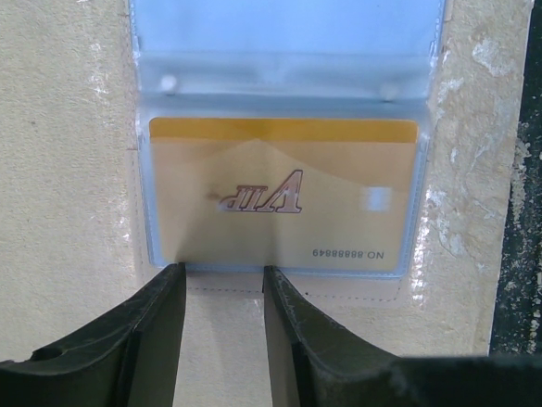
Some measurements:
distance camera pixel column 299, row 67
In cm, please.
13 cm.
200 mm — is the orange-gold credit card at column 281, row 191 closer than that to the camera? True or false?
True.
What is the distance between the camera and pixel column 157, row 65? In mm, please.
132 mm.
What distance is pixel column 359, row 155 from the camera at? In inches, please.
5 in.
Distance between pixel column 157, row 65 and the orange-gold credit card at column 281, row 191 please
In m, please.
0.06 m.
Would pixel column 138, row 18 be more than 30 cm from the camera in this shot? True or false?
False.
